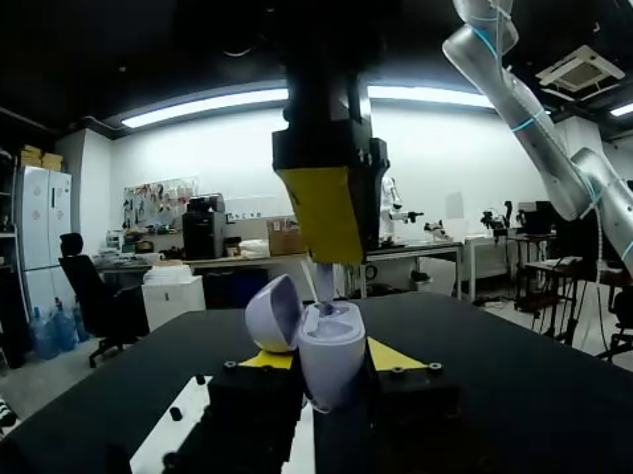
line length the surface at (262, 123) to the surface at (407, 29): 7 ft.
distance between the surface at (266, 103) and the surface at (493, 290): 12 ft.
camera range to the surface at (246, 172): 10 ft.
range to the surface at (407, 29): 8 ft.
